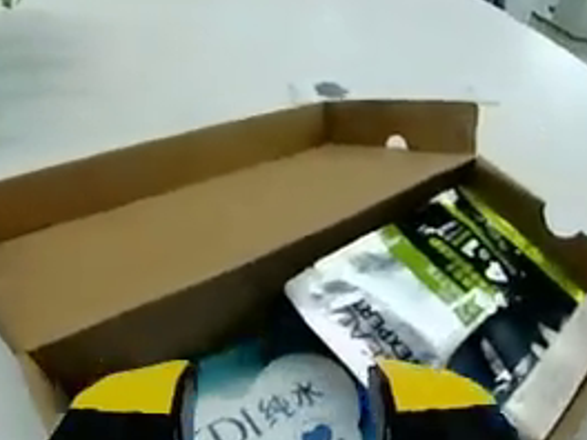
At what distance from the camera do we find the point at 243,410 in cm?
21.5

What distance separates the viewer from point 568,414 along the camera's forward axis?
0.606ft

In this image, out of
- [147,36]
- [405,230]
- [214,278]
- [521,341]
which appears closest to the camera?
[214,278]

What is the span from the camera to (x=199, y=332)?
21.7cm

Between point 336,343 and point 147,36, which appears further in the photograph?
point 147,36

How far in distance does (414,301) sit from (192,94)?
13.91 inches

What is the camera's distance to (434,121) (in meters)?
0.330

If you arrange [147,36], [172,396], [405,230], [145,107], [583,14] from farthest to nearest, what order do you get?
[583,14], [147,36], [145,107], [405,230], [172,396]

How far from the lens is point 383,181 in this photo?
0.932ft

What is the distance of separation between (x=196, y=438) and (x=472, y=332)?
0.474ft

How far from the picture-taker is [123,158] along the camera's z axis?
0.312 meters

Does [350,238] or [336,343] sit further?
[350,238]

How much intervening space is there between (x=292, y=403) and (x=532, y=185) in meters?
0.363

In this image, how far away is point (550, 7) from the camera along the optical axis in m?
3.951

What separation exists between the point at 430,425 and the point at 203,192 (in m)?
0.270

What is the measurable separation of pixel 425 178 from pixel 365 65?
38.6cm

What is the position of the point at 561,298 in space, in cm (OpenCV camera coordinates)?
(16.5, 5.3, 25.5)

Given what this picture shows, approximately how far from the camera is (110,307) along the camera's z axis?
17.8 cm

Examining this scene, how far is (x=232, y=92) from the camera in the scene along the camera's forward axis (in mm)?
502

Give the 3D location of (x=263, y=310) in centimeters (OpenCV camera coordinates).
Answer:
(-1.5, 4.7, 24.1)

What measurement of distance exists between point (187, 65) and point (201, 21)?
0.166 meters

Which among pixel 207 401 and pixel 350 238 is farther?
pixel 350 238

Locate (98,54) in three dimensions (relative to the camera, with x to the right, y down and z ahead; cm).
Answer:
(-24.8, -20.5, 53.5)
